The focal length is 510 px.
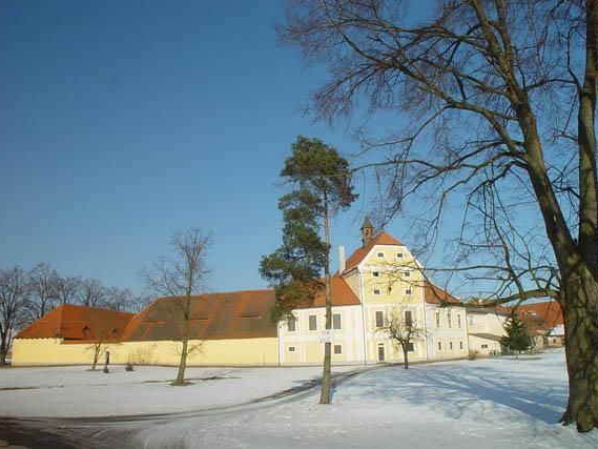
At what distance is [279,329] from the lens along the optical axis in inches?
2053

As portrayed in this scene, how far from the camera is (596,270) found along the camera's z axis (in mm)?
8752

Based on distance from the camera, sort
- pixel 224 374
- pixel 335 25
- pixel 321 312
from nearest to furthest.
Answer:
pixel 335 25, pixel 224 374, pixel 321 312

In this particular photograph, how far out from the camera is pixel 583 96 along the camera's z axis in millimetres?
9166

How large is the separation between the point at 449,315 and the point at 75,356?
40928mm

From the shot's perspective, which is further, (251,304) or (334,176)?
(251,304)

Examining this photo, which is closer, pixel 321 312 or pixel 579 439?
pixel 579 439

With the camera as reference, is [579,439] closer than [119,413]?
Yes

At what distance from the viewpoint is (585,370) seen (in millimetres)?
8561

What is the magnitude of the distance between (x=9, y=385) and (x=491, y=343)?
52567 mm

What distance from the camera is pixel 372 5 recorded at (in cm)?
818

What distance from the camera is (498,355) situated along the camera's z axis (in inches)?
2141

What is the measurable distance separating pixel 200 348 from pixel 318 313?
12563 millimetres

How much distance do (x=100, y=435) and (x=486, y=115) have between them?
10.8m

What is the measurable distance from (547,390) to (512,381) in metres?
4.75

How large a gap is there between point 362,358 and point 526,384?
100ft

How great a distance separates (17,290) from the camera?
66557 millimetres

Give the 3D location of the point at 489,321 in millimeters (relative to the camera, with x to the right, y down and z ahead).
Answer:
(26071, 13253, 69780)

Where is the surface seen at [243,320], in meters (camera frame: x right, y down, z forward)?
(-5.84, 10.04, 53.80)

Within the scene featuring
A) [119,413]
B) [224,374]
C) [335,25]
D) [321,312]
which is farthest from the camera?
[321,312]

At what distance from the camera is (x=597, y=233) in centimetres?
875

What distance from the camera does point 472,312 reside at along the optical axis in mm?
65020

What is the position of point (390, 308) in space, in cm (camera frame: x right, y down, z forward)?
(910, 837, 5079)
